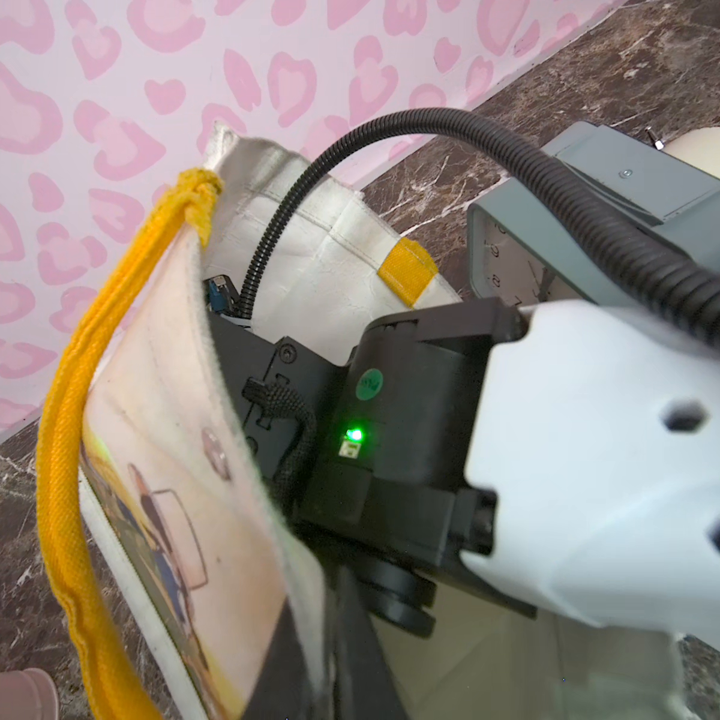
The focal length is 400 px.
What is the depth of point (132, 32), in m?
0.359
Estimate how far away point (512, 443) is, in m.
0.087
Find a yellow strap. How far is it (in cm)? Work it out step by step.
Position in the image: (407, 271)
Edge pixels: (392, 290), (423, 248)
Span in the image = √((423 - 392)² + (290 - 248)²) = 52 px
True span ≈ 2.5 cm
Depth = focal length × true span / span in the image = 400 × 2.5 / 52 = 19.2 cm
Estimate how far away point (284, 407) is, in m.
0.143
